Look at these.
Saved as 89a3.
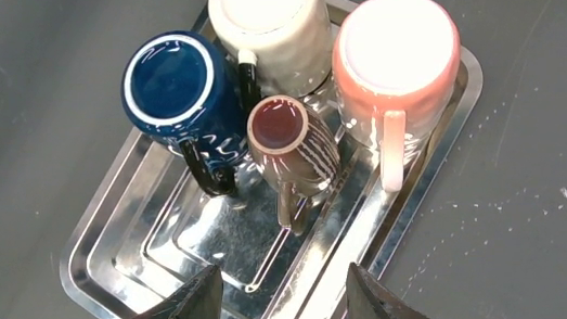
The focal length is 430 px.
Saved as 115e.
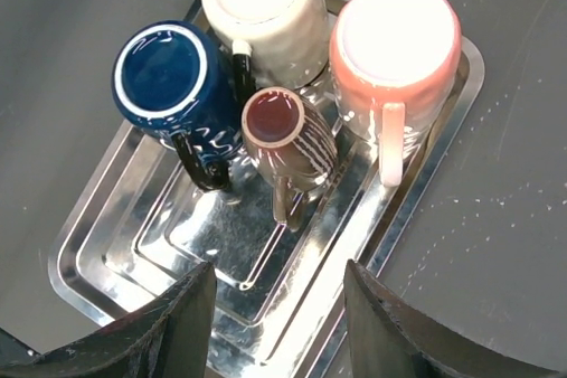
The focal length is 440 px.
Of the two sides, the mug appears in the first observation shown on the left.
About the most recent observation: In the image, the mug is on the left.
